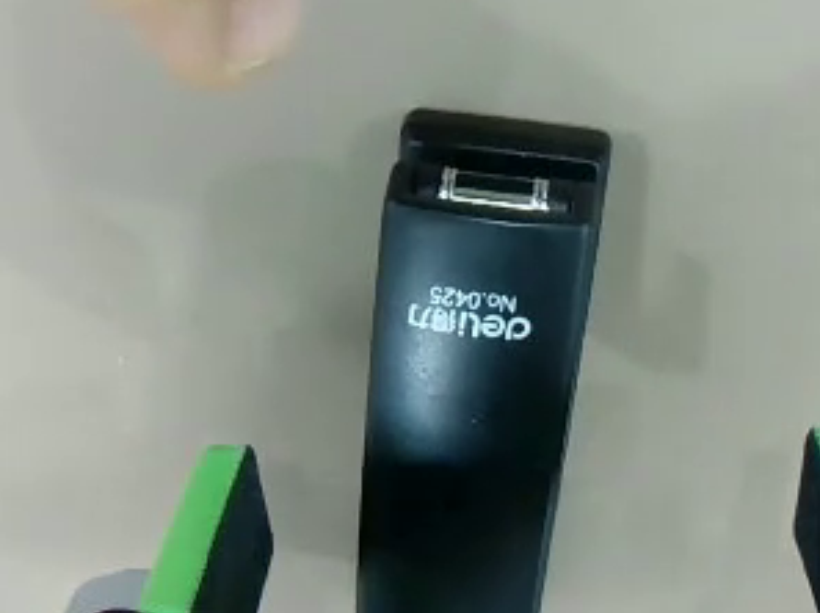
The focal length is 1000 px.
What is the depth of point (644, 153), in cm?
15.6
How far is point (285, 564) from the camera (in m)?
0.20
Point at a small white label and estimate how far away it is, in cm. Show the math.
Location: (456, 310)
Edge pixels: (409, 306), (530, 321)
Apparent size = sqrt((530 - 409)^2 + (321 - 306)^2) = 122 px
True size: about 1.6 cm
Distance from the camera = focal length * true size / apparent size = 1000 * 1.6 / 122 = 13.1 cm
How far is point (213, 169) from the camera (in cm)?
16.3
